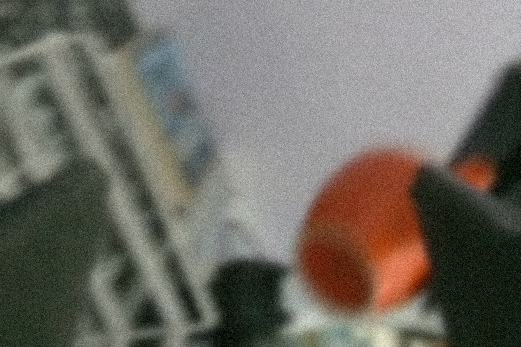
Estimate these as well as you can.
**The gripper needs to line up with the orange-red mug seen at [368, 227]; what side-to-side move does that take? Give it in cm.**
About 3.8 centimeters to the right, I think.

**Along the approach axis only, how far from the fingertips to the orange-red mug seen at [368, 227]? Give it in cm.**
Around 1.5 centimeters to go.

